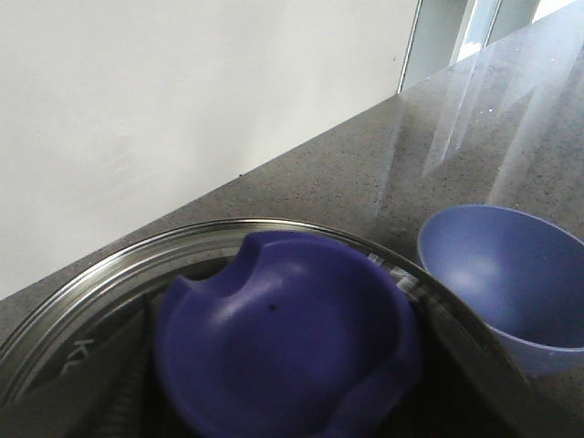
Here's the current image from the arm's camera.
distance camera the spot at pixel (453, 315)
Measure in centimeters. It's roughly 16.7 centimeters from the lens.
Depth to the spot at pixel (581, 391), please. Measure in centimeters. Roughly 33.4 centimeters.
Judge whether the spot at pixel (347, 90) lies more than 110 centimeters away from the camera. Nope.
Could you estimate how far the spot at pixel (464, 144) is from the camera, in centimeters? The spot at pixel (464, 144) sits about 62.7 centimeters away.
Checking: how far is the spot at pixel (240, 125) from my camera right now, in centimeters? I'd estimate 47.7 centimeters.
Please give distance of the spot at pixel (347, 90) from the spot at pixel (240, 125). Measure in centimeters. Estimated: 20.1 centimeters.
